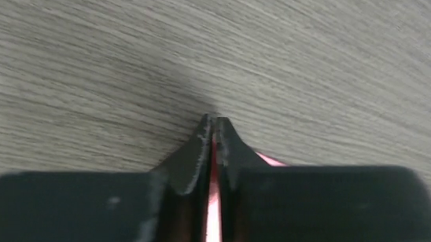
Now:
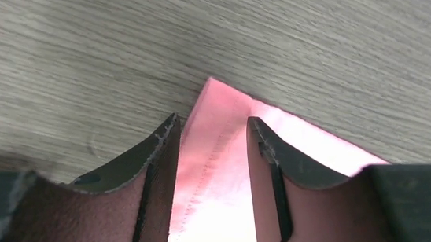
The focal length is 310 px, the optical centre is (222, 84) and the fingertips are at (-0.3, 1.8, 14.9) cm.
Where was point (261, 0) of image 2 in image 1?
[216, 34]
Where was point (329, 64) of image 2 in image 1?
[283, 96]
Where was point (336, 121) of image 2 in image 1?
[290, 151]
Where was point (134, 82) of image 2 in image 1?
[77, 126]
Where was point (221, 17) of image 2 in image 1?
[175, 53]
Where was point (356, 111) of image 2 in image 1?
[309, 141]
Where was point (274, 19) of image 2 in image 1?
[230, 53]
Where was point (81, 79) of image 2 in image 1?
[13, 127]
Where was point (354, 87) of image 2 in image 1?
[306, 117]
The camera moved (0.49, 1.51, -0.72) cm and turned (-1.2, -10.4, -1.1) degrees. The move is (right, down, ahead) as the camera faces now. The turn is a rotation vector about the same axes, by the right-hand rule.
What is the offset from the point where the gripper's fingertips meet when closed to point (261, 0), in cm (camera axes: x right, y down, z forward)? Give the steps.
Match in image 1: (216, 34)
Lens distortion: small
Without the rotation = (216, 34) rotated by (1.2, 10.4, 1.1) degrees = (274, 27)
Parallax in y = 27 - 0 = 27 px
Pixels from centre = 27 - 84 = -57 px
Depth = (focal length * move down - pixels from centre * move ahead) / parallax = (310 * 1.51 - (-57) * (-0.72)) / 27 = (468.1 - 41.04) / 27 = 427.06 / 27 = 15.8 cm
Right of the camera = (x - centre x) * depth / focal length = (261 - 222) * 15.8 / 310 = 2.0 cm
Down from the camera = (y - centre y) * depth / focal length = (0 - 84) * 15.8 / 310 = -4.3 cm
From the fingertips = (right, down, depth) - fingertips = (2.0, -4.3, 15.8) - (-0.3, 1.8, 14.9) = (2.3, -6.1, 0.9) cm
Between the fingers? no
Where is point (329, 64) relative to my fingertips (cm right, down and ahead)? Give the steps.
Match in image 1: (283, 96)
Lens distortion: small
Without the rotation = (283, 96) rotated by (1.2, 10.4, 1.1) degrees = (344, 92)
Parallax in y = 92 - 64 = 28 px
Pixels from centre = 92 - 84 = 8 px
Depth = (focal length * move down - pixels from centre * move ahead) / parallax = (310 * 1.51 - 8 * (-0.72)) / 28 = (468.1 - (-5.76)) / 28 = 473.86 / 28 = 16.9 cm
Right of the camera = (x - centre x) * depth / focal length = (329 - 222) * 16.9 / 310 = 5.8 cm
Down from the camera = (y - centre y) * depth / focal length = (64 - 84) * 16.9 / 310 = -1.1 cm
From the fingertips = (right, down, depth) - fingertips = (5.8, -1.1, 16.9) - (-0.3, 1.8, 14.9) = (6.1, -2.9, 2.0) cm
Between the fingers? no
